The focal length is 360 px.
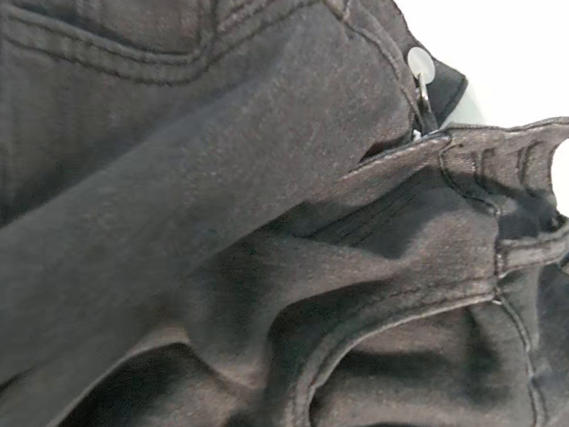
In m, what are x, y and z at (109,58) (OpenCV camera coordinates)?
(-0.056, -0.046, 0.118)

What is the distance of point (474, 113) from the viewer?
0.613ft

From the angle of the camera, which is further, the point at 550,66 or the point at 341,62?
the point at 550,66

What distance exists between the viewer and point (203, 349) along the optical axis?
118 millimetres

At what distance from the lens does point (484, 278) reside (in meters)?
0.12

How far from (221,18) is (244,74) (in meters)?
0.02

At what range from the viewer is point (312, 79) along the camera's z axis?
11.4 centimetres

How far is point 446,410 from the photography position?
0.399 ft

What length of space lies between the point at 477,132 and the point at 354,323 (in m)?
0.08

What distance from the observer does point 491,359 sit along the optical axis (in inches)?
4.84

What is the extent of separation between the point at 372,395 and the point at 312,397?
0.02m

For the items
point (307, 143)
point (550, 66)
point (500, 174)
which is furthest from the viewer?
point (550, 66)

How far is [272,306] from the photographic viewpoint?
0.12 metres

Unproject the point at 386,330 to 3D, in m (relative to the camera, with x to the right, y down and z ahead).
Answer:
(0.036, 0.039, 0.126)

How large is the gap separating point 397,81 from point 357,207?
0.138 feet

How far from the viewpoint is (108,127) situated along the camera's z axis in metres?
0.12

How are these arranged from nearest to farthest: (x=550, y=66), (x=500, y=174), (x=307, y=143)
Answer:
(x=307, y=143), (x=500, y=174), (x=550, y=66)

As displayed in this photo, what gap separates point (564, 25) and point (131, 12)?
8.58 inches

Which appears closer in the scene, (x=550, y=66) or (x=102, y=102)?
(x=102, y=102)

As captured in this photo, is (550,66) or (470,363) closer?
(470,363)

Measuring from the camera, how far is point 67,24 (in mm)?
116

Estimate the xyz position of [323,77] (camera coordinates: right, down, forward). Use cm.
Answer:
(1.2, -3.9, 11.6)
